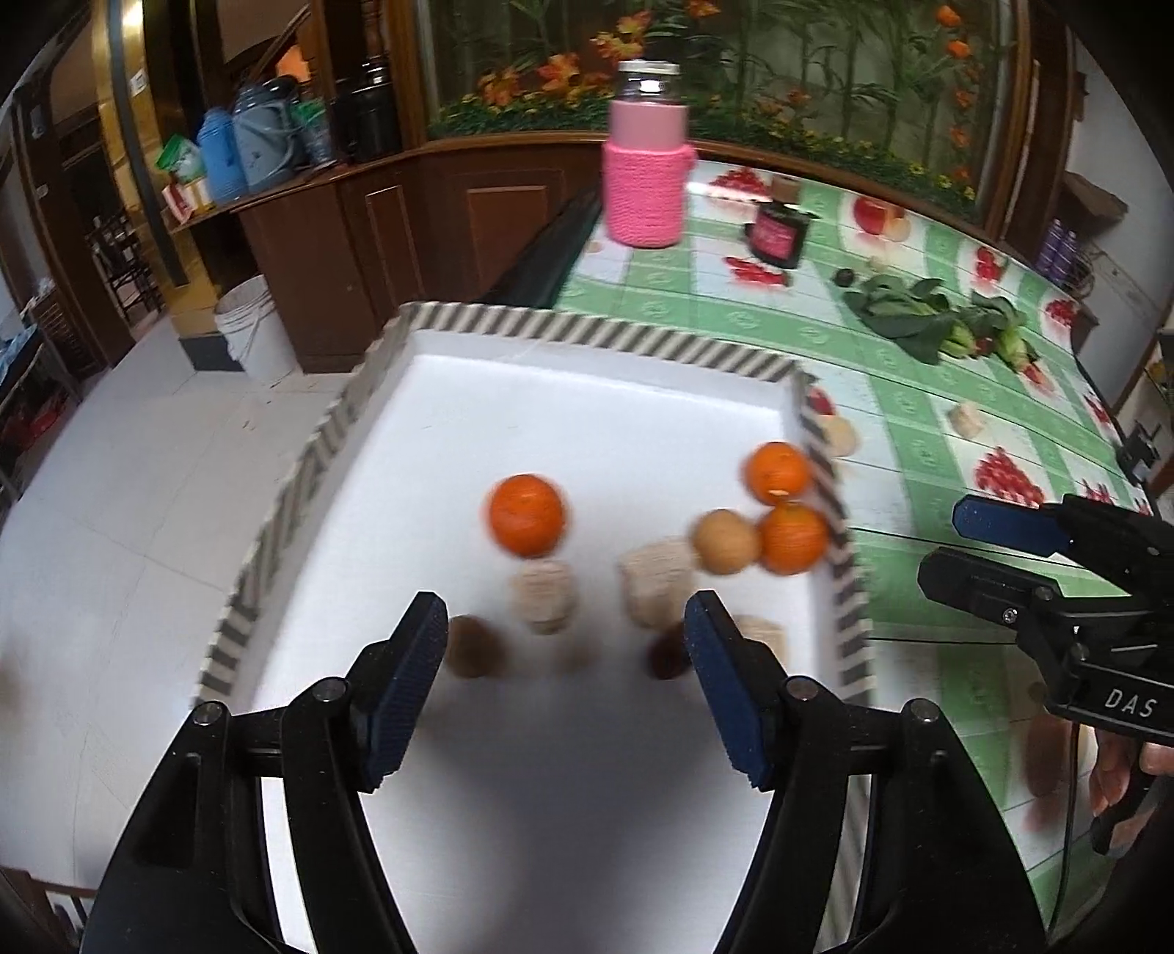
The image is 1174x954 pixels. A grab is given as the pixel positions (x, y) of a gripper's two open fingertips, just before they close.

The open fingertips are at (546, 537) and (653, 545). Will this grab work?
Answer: No

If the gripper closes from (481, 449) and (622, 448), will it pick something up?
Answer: No

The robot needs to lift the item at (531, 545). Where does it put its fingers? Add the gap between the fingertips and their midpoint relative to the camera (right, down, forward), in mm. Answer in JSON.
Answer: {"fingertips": [[462, 534], [592, 525]], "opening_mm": 53, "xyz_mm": [-15, 20, 181]}

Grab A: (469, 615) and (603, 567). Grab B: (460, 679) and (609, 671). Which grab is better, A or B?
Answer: A

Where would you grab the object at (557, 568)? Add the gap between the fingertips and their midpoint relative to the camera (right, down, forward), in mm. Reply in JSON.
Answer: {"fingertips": [[484, 607], [602, 603]], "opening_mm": 44, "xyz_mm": [-8, 46, 164]}

